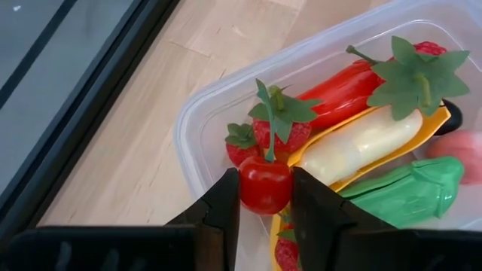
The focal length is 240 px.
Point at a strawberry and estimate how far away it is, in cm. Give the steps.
Position in the image: (294, 113)
Edge pixels: (251, 110), (310, 130)
Size in pixels = √((310 − 251)² + (130 − 110)²) = 62 px
Real size ≈ 3.3 cm
Distance from the camera = focal length × real size / size in pixels = 240 × 3.3 / 62 = 12.8 cm
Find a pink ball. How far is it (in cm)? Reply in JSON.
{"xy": [459, 144], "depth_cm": 13.0}
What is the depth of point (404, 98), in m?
0.116
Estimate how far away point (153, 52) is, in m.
0.198
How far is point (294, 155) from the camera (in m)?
0.125
